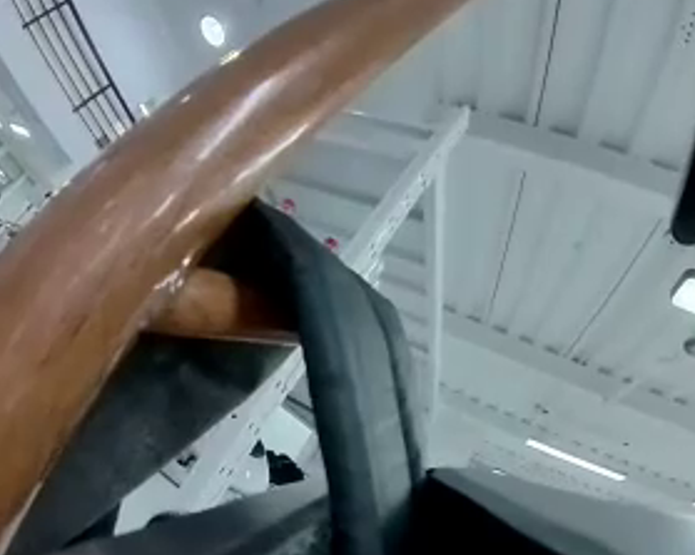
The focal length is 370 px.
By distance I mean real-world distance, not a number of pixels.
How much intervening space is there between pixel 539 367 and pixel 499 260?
3.836ft

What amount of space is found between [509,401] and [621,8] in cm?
414.0

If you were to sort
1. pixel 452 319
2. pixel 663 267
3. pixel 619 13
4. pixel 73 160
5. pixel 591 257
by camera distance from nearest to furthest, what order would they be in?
pixel 619 13 → pixel 663 267 → pixel 591 257 → pixel 452 319 → pixel 73 160

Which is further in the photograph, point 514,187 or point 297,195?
point 514,187

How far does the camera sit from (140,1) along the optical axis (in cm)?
496.1

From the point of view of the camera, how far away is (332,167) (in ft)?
3.013

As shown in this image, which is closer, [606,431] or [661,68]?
[661,68]

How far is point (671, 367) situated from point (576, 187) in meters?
1.761

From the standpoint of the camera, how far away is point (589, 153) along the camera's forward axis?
1406 mm

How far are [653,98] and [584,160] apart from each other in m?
0.393

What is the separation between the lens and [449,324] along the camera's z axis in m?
3.270

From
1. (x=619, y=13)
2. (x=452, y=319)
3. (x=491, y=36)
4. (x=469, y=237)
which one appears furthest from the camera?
(x=452, y=319)

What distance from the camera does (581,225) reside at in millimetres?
1804

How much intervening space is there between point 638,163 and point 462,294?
188.0 cm

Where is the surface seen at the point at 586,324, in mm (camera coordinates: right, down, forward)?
(1743, 342, 2386)

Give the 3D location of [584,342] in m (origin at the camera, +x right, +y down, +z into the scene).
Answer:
(1.856, 0.509, 2.564)

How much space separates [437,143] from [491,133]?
3.556 feet

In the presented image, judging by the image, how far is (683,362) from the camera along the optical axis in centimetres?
201.4

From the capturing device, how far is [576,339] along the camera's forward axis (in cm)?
259.1

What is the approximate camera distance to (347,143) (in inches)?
32.39

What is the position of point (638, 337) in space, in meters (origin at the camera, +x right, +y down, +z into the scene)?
(2.047, 0.416, 2.148)

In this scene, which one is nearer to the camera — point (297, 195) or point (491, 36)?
point (297, 195)

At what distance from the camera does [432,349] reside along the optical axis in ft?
4.588
